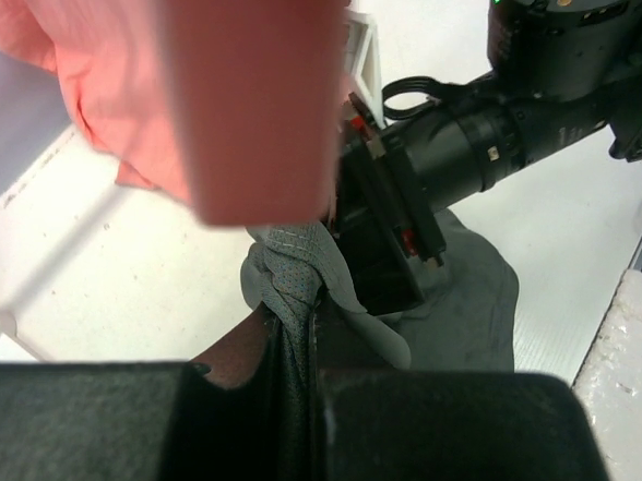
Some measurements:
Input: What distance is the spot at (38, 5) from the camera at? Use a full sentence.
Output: Measured from the camera, the spot at (38, 5) is 0.465m away.
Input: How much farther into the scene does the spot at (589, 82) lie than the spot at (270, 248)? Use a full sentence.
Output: Along the viewing axis, the spot at (589, 82) lies beyond the spot at (270, 248) by 0.074m.
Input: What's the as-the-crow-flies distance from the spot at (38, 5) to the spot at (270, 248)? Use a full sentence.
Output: The spot at (270, 248) lies at a distance from the spot at (38, 5) of about 0.535m.
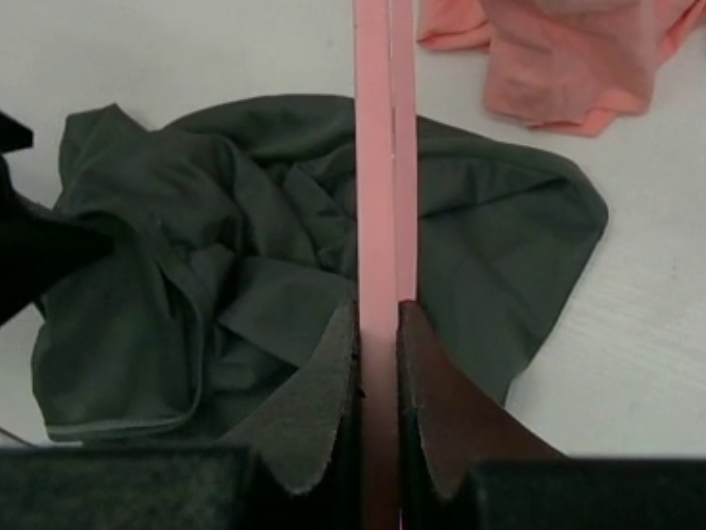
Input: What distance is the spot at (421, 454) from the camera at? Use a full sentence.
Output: Measured from the camera, the spot at (421, 454) is 0.079m away.
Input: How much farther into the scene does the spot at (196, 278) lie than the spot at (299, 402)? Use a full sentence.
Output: Along the viewing axis, the spot at (196, 278) lies beyond the spot at (299, 402) by 0.313m.
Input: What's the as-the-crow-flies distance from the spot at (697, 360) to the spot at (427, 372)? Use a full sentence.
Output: The spot at (427, 372) lies at a distance from the spot at (697, 360) of about 0.343m.
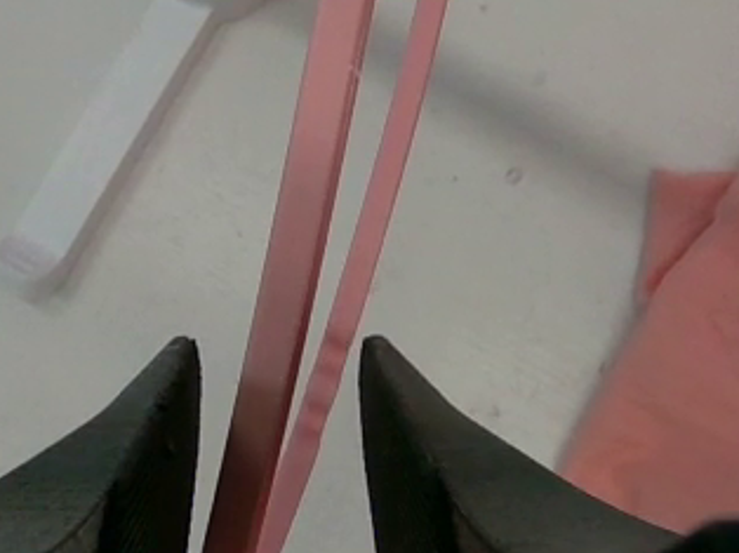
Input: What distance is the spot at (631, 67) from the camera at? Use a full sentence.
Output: Measured from the camera, the spot at (631, 67) is 0.429m away.
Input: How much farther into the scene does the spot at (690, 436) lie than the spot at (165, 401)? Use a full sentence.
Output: Along the viewing axis, the spot at (690, 436) lies beyond the spot at (165, 401) by 0.259m.
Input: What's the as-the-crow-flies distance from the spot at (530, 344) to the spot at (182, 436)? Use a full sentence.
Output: The spot at (182, 436) lies at a distance from the spot at (530, 344) of about 0.309m.
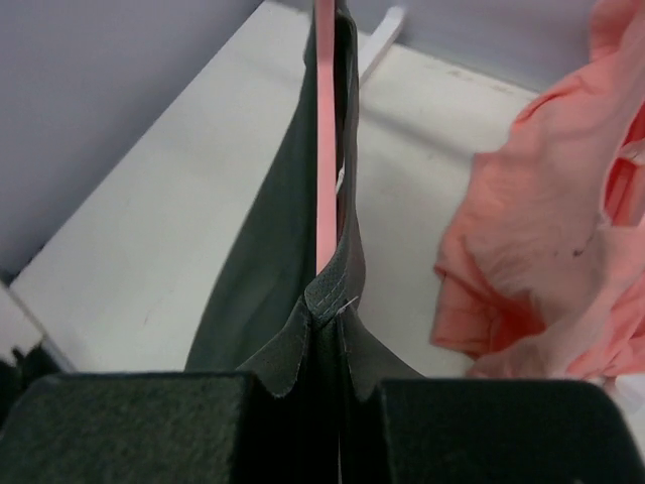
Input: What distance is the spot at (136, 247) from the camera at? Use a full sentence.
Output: Measured from the camera, the spot at (136, 247) is 0.621m away.
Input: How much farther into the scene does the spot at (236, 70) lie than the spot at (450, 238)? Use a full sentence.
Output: Along the viewing axis, the spot at (236, 70) lies beyond the spot at (450, 238) by 0.224m.
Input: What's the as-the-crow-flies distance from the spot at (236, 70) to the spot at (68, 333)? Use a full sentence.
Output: The spot at (68, 333) lies at a distance from the spot at (236, 70) of about 0.521m.
